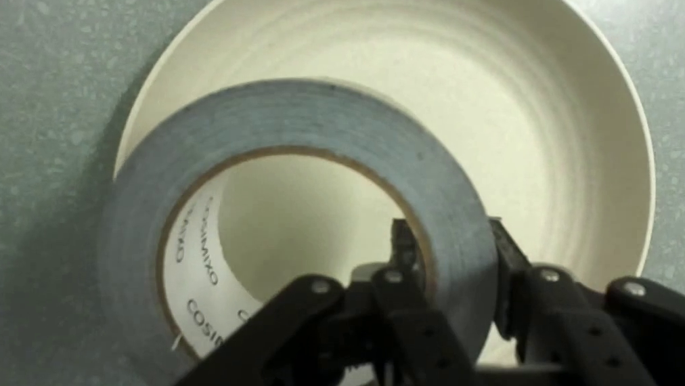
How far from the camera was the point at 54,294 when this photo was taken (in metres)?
0.261

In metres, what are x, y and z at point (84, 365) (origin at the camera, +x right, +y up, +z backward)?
(-0.139, -0.093, -0.271)

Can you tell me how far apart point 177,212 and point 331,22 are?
0.427 feet

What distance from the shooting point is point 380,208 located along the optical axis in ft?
0.847

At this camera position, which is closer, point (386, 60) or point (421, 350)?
point (421, 350)

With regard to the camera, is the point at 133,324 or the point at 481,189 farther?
the point at 481,189

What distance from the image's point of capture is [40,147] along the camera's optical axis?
245mm

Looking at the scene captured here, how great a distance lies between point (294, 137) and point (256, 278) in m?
0.142

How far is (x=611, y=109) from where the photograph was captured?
0.233 meters

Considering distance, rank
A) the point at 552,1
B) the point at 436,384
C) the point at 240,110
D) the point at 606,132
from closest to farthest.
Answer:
the point at 436,384, the point at 240,110, the point at 552,1, the point at 606,132

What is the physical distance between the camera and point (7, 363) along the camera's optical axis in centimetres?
26.8

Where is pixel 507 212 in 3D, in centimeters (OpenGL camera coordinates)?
(8.8, -1.0, -26.4)

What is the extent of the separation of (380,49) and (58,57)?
0.498ft

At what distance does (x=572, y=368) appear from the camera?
0.294 ft

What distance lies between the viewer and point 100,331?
268 mm

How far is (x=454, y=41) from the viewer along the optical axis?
0.240 meters

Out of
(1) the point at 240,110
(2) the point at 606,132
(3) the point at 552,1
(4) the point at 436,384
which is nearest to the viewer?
(4) the point at 436,384

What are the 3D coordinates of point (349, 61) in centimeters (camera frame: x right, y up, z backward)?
(0.3, 6.4, -24.0)

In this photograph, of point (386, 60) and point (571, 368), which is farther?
point (386, 60)

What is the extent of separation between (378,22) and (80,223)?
0.179m

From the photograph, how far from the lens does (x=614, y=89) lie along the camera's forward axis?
0.228 meters

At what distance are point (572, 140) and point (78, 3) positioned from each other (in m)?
0.247

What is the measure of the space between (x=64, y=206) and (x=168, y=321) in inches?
5.42
